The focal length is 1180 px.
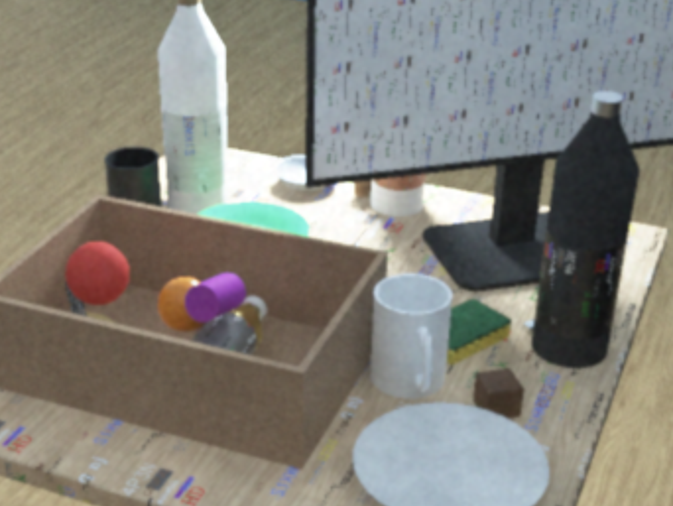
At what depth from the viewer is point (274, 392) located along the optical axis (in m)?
1.161

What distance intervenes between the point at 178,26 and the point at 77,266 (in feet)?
1.361

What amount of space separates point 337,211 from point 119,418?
0.552 m

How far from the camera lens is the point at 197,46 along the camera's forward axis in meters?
1.558

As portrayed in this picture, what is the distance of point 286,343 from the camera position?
4.567ft

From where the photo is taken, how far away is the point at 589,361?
1.366 m

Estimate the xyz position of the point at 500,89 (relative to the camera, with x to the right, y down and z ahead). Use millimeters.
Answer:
(199, -198, 1471)

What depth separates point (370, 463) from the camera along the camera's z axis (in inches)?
46.69

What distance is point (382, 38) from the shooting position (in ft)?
4.569

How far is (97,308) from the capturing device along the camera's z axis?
1.450 meters

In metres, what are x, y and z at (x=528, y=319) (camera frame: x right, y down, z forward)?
(0.233, 0.082, 1.456)

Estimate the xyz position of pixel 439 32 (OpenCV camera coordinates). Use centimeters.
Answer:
(12.0, -25.7, 141.0)

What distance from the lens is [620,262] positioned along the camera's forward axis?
1319 millimetres

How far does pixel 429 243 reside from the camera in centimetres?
160.1

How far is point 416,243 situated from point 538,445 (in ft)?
1.546
